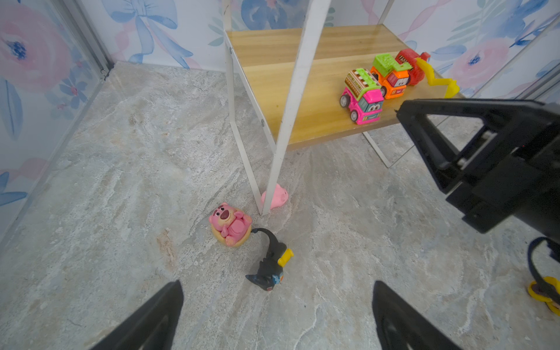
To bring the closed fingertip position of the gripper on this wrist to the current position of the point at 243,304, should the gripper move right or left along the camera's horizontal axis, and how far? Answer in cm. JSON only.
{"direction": "left", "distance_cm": 4.1}

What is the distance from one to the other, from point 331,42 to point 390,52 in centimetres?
9.8

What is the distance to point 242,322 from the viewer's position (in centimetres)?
25.2

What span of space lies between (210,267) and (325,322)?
172mm

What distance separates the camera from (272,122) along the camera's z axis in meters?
0.203

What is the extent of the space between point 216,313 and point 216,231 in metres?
0.096

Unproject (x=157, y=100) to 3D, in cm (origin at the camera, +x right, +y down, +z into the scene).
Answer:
(-24.9, -15.6, 41.4)

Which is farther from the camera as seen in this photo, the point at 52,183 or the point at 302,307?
the point at 52,183

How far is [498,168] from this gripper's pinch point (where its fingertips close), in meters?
0.159

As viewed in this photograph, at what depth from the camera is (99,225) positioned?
0.284m

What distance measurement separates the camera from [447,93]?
23.7cm

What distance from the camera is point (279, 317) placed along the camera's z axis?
0.260 meters

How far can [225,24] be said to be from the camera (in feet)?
0.879

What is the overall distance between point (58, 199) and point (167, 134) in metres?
0.181

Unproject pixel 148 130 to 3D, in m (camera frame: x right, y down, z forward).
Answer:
(-0.242, -0.087, 0.374)

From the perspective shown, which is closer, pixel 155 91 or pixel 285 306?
pixel 285 306

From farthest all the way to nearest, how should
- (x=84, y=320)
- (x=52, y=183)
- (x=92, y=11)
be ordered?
(x=92, y=11) > (x=52, y=183) > (x=84, y=320)

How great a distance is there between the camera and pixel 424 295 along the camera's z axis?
297 millimetres

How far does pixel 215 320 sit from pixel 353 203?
0.901 ft

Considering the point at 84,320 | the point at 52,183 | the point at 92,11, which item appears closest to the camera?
the point at 84,320

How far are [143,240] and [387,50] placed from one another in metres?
0.464

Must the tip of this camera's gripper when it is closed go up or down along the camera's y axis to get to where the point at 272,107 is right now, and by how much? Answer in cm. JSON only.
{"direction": "up", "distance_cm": 12.4}

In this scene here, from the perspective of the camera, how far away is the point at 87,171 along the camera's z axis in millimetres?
320

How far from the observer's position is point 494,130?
0.130 metres

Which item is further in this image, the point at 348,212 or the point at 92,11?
the point at 92,11

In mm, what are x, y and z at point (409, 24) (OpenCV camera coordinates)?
(309, -334, 452)

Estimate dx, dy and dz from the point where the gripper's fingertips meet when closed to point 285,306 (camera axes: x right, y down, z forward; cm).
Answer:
(1.5, 11.1, 17.3)
